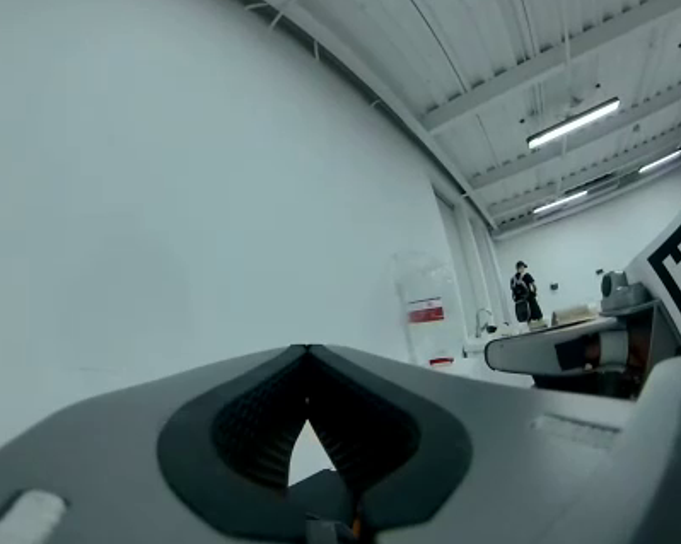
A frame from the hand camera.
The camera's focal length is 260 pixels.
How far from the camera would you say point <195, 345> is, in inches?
approx. 18.9 inches
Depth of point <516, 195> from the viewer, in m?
approx. 4.379 meters
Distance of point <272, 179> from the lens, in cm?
approx. 75.1 centimeters
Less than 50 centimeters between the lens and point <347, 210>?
no
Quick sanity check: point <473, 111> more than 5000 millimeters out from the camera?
no
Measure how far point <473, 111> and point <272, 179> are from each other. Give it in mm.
approx. 2053 millimeters
